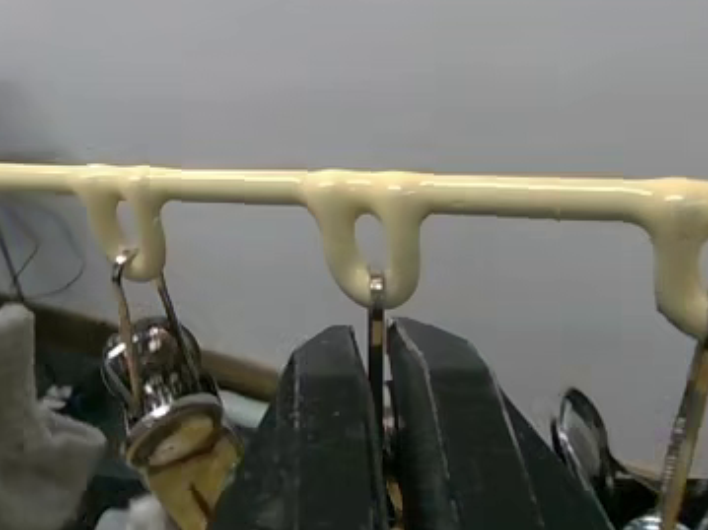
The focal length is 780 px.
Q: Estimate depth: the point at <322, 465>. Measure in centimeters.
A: 6.8 centimeters
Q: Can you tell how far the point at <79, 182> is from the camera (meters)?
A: 0.122 meters
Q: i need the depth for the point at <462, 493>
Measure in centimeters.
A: 6.6 centimeters
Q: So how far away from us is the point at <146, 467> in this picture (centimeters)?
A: 12.8 centimeters
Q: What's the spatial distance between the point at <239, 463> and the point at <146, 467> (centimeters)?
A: 6.1 centimeters
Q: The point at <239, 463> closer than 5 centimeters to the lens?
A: no
